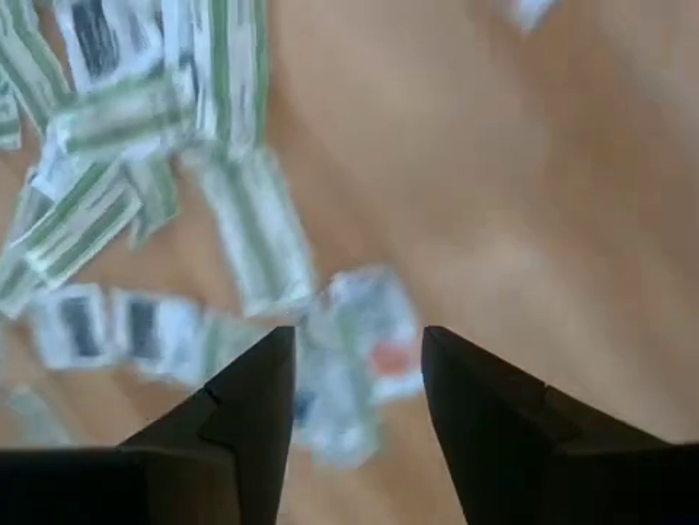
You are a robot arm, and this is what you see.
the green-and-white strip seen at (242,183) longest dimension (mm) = 78
